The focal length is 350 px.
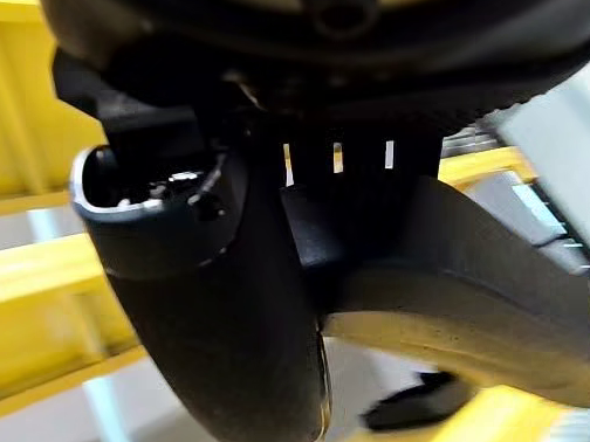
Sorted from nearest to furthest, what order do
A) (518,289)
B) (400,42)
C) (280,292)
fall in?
(400,42)
(280,292)
(518,289)

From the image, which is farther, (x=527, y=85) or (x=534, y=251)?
(x=534, y=251)

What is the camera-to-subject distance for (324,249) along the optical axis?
0.300 ft

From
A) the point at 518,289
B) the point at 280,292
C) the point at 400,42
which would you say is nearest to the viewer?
the point at 400,42

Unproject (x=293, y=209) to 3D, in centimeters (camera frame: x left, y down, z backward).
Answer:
(0.0, -0.3, -10.2)

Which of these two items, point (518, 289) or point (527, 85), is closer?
point (527, 85)

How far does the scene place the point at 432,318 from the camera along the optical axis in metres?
0.099

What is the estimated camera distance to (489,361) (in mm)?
122

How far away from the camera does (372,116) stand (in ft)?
0.211

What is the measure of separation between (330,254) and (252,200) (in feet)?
0.100

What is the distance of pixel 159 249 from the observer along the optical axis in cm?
6.0

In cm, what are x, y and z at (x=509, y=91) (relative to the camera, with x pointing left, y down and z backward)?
(-3.8, -2.3, -6.1)

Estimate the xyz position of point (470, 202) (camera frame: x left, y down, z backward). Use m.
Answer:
(-0.055, -0.006, -0.107)

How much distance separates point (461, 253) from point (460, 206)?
0.016m

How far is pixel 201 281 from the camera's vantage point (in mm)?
64

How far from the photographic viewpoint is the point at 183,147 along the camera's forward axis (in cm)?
6.5

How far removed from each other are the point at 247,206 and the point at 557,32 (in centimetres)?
5.8

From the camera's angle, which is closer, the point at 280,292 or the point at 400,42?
the point at 400,42

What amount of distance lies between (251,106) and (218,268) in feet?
0.097

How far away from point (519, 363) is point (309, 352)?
93 mm

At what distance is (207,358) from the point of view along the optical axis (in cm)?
7.3

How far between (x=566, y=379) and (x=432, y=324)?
0.316 ft

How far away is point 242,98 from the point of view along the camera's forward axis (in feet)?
0.207
